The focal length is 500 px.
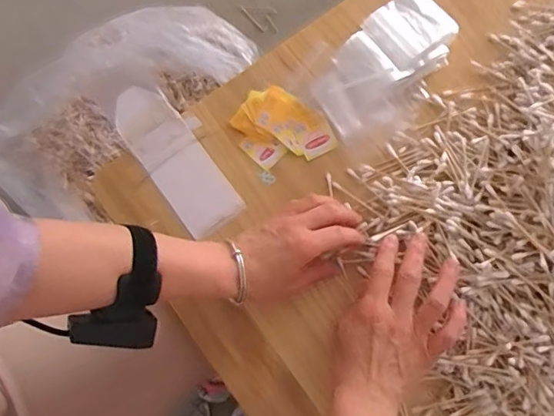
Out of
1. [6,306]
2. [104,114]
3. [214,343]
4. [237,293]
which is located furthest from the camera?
[104,114]

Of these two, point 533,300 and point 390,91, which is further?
point 390,91

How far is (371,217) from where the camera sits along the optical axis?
495 mm

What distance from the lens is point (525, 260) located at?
0.45 meters

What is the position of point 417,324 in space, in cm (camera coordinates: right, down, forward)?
(11.6, 9.6, 41.5)

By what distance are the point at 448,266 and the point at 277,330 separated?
166 mm

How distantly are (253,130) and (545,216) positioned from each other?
0.28 meters

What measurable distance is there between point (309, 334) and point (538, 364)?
20.1cm

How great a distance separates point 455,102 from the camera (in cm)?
52.3

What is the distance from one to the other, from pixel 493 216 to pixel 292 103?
22.5cm

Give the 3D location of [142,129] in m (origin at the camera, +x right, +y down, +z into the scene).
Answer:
(-0.141, -0.083, 0.528)

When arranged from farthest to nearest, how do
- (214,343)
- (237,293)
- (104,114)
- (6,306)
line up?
(104,114)
(214,343)
(237,293)
(6,306)

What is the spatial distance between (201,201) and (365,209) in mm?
167

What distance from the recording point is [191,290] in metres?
0.41

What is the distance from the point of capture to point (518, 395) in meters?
0.45

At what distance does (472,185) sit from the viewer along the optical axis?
0.48 metres

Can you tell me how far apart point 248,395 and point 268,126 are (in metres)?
0.26

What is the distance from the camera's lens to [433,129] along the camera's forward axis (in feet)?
1.68

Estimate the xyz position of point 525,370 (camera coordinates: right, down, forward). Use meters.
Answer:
(0.219, 0.143, 0.442)

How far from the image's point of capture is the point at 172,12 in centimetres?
100.9

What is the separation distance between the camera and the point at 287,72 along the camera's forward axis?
0.54 meters

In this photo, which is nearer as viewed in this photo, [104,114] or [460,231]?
[460,231]
